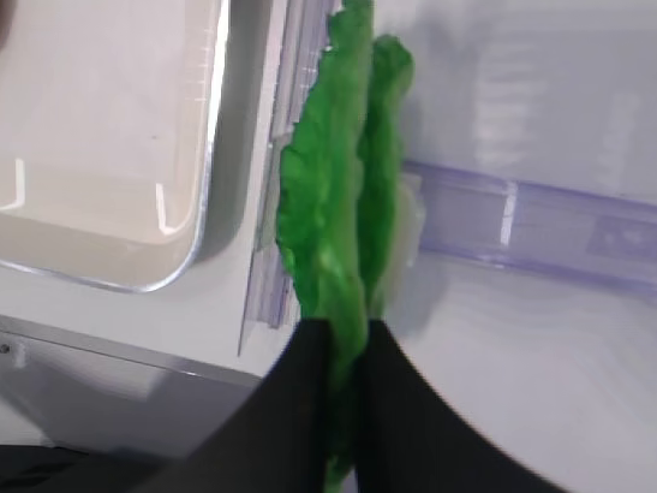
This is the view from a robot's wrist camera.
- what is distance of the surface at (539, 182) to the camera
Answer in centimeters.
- ~21.1 centimeters
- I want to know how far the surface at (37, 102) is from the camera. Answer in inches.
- ~8.9 inches
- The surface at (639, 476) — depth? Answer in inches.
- ~9.6 inches
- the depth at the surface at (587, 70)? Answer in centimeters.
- ~19.8 centimeters
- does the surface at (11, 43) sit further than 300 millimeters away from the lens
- no
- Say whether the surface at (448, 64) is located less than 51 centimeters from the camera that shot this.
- yes
